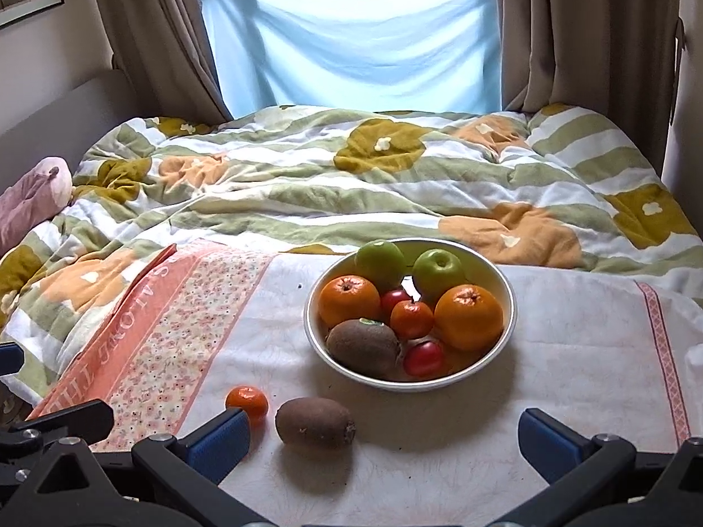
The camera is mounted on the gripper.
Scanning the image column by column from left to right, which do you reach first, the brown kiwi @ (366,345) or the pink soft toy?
the pink soft toy
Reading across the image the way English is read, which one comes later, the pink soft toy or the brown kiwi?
the brown kiwi
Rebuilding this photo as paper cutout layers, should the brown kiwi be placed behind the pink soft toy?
no
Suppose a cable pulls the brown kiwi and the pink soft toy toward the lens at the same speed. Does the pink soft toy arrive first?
no
